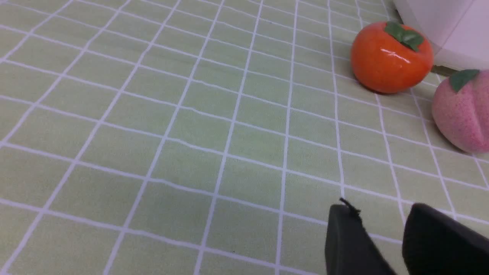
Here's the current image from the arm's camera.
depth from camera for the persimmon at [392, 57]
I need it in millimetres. 336 millimetres.
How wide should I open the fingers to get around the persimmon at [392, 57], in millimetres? 81 millimetres.
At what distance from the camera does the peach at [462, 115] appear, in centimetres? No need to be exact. 31 centimetres.
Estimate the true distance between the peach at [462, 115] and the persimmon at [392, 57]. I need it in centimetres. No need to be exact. 8 centimetres.
